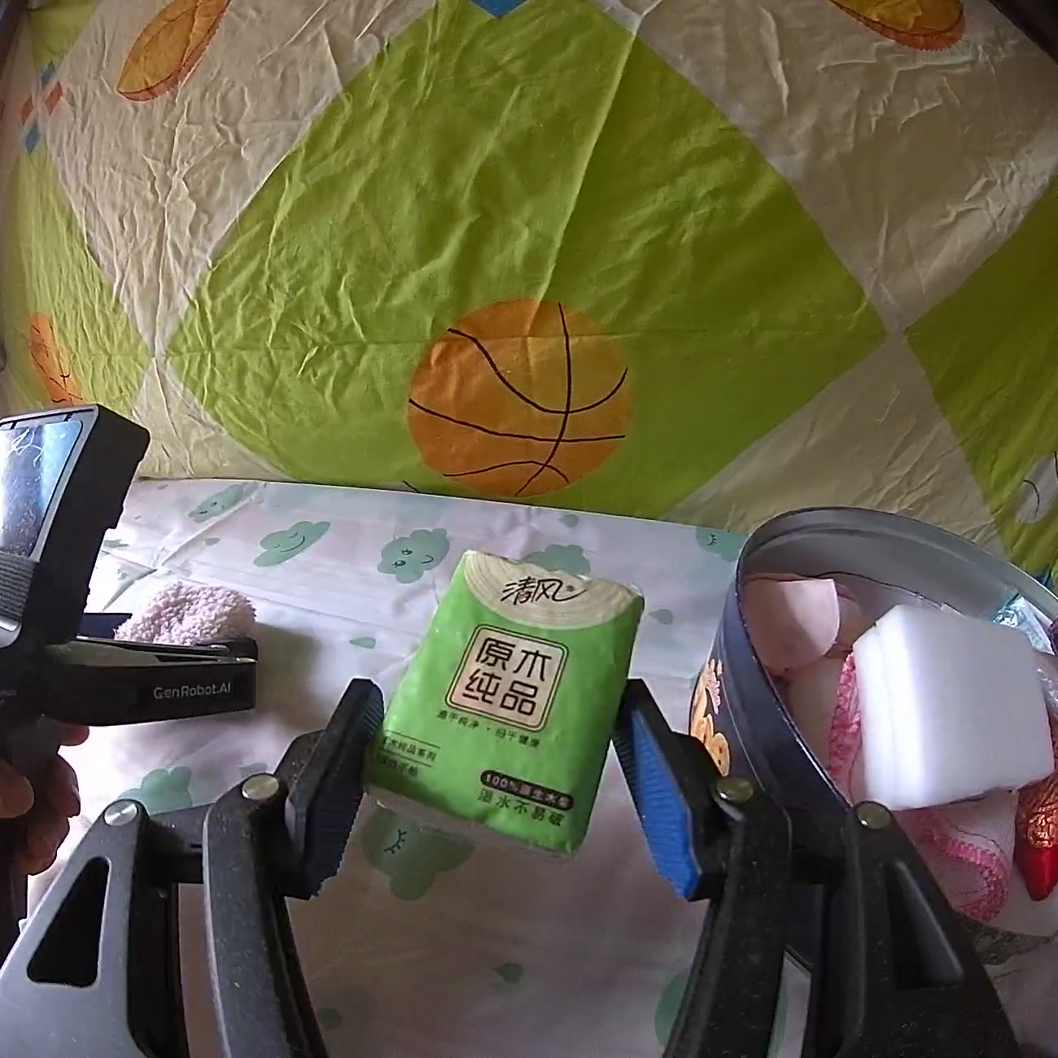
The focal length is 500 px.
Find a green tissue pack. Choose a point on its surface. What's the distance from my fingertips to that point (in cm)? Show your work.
Where the fingertips would meet: pixel (498, 698), depth ≈ 12.9 cm
Green tissue pack: pixel (499, 718), depth ≈ 9.9 cm
Forward = object depth - fingertip depth = 9.9 - 12.9 = -3.0 cm
Right of the fingertips ≈ 0.0 cm
Down from the fingertips ≈ -0.4 cm
Distance = √(forward² + right² + down²) = √((-3.0)² + 0.0² + (-0.4)²) = 3.0 cm
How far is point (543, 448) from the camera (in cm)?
33.5
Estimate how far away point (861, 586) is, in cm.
25.8
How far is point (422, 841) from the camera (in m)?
0.156
